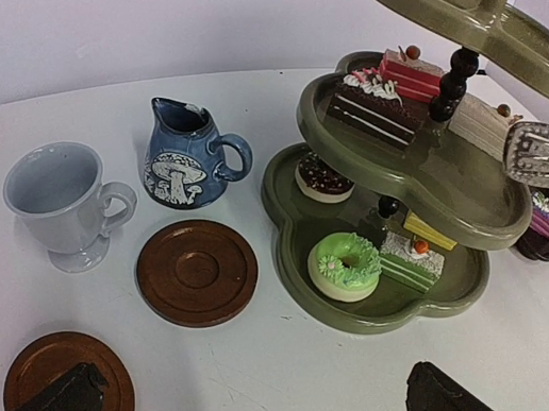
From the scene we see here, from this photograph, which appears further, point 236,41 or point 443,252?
point 236,41

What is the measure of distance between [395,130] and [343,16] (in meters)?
0.44

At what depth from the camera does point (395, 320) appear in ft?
1.00

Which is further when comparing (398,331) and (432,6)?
(398,331)

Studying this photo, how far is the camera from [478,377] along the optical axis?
0.28 meters

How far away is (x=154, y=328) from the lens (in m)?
0.28

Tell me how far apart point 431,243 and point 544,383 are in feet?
0.69

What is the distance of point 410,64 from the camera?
0.31 metres

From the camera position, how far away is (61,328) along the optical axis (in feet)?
0.85

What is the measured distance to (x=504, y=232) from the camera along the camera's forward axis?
0.22m

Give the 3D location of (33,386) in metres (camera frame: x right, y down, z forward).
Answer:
(-0.187, 0.143, 0.215)

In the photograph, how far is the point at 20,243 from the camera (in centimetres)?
30.5

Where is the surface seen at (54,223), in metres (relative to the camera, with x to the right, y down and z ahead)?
(-0.164, 0.014, 0.236)

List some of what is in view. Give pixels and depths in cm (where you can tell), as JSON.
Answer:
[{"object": "green doughnut", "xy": [345, 264], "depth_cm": 33.9}, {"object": "white mug", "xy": [54, 203]}]

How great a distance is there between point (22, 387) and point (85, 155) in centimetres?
20.1

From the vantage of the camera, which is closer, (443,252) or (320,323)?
(320,323)

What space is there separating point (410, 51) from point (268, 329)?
0.947 ft

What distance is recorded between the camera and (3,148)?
0.39 meters
